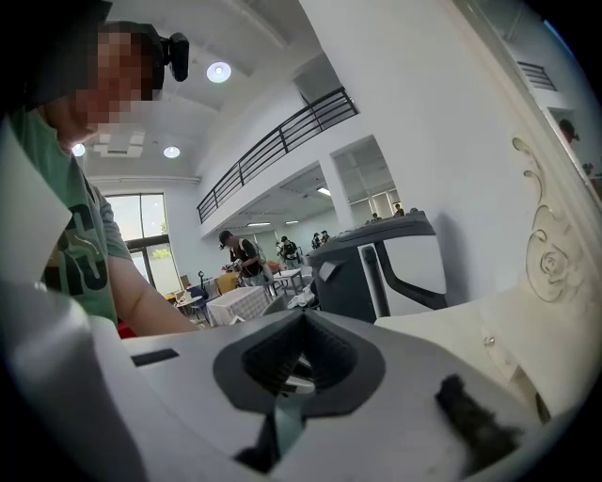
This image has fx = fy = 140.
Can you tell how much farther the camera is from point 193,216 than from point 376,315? 3.90 m
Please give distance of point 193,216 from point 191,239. 0.88 m
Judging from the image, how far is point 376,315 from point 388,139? 2.22 m
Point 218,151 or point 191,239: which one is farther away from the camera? Point 191,239
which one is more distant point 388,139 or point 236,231 Point 236,231
